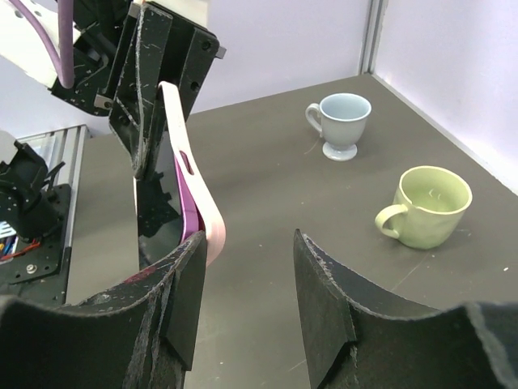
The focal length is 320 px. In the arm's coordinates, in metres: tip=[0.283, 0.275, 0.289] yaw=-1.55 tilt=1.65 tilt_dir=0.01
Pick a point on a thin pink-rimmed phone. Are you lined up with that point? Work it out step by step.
Thin pink-rimmed phone: at (207, 208)
Spot straight below the gripper: below the image
Offset right in the image ≈ -0.022 m
Offset up in the image ≈ 0.014 m
Image right, in the arm's axes = (cos(yaw), sin(yaw)) = (cos(-1.55), sin(-1.55)) = (0.021, -1.000)
Image up, in the arm's axes = (-sin(yaw), cos(yaw)) = (1.000, 0.021)
Move = offset right * image right + offset up * image up = -0.022 * (0.021, -1.000) + 0.014 * (1.000, 0.021) = (0.014, 0.022) m
Goal = tip + move = (0.283, 0.275) + (0.014, 0.022) = (0.297, 0.297) m
Distance to move = sqrt(0.014^2 + 0.022^2) = 0.026 m
Lined up (within 0.02 m)? 0.026 >= 0.02, so no
